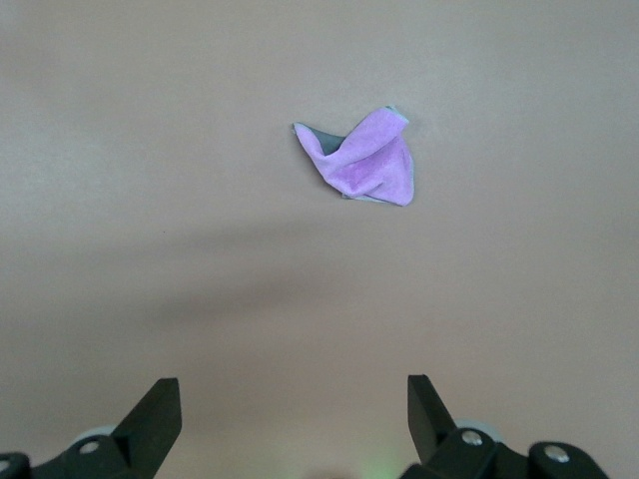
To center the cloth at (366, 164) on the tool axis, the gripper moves 80 mm to the right and 124 mm up.
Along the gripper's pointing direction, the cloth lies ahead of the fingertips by 414 mm.
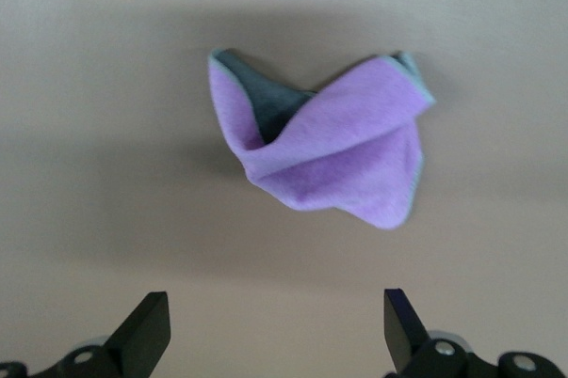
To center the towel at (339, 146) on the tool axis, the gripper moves 37 mm to the right and 60 mm up.
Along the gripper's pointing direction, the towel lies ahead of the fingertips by 94 mm.
